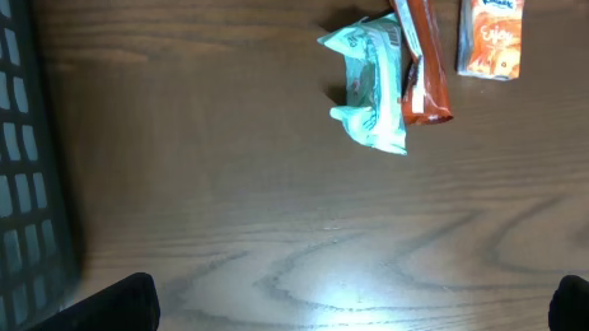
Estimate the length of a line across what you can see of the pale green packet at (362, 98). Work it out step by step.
Actual size ≈ 10.0 cm
Edge pixels: (359, 22), (364, 144)
Size in pixels = √((364 − 359)² + (144 − 22)²) = 122 px
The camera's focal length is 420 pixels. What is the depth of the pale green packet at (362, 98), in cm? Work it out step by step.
Distance from the camera = focal length × actual size / size in pixels = 420 × 10.0 / 122 = 34.4 cm
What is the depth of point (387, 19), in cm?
35.8
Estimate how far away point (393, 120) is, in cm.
34.4
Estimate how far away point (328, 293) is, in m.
0.380
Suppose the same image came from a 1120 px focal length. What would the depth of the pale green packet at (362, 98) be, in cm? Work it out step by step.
Distance from the camera = focal length × actual size / size in pixels = 1120 × 10.0 / 122 = 91.8 cm
